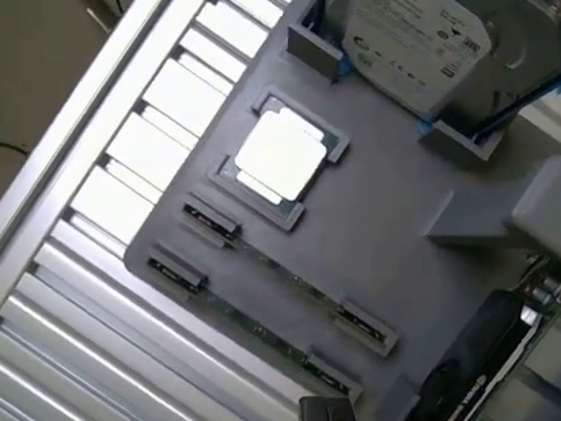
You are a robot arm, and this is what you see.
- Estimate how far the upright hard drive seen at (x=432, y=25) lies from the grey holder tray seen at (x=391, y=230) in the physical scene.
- 12.8 cm.
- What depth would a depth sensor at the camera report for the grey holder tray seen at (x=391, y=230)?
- 31.8 cm.
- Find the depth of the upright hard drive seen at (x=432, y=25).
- 22.5 cm.
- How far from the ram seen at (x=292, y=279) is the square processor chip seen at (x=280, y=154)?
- 7.4 cm.
